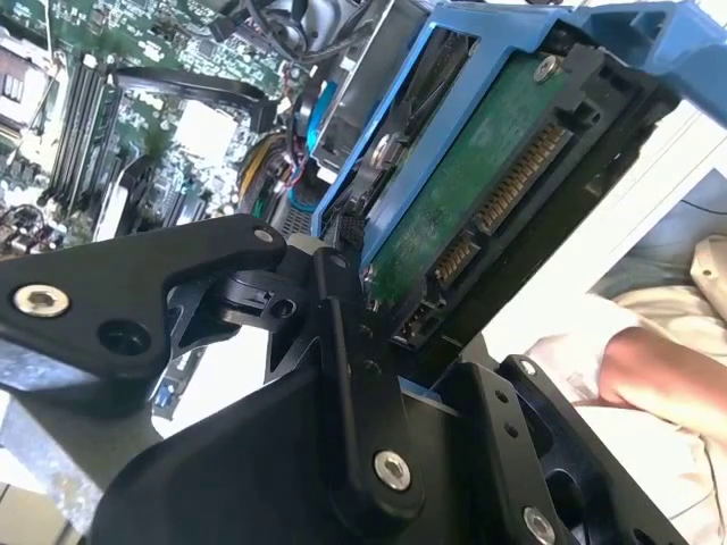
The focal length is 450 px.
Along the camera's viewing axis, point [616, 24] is 8.4 centimetres out.
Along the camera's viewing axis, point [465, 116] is 11.2 centimetres out.
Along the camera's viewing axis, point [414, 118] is 15.0 centimetres out.
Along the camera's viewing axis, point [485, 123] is 10.6 centimetres out.
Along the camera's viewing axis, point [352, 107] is 27.3 centimetres out.
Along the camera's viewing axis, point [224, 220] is 10.3 centimetres out.
